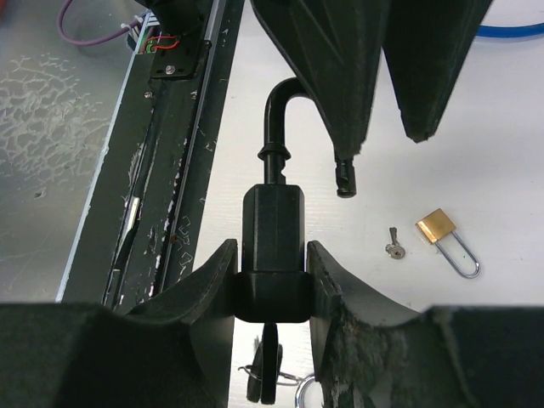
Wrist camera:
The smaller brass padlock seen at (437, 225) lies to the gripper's right.
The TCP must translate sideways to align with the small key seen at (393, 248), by 12.4cm to the right.
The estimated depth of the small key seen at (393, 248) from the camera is 34.4cm.
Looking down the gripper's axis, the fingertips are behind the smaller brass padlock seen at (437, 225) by 12.1cm.
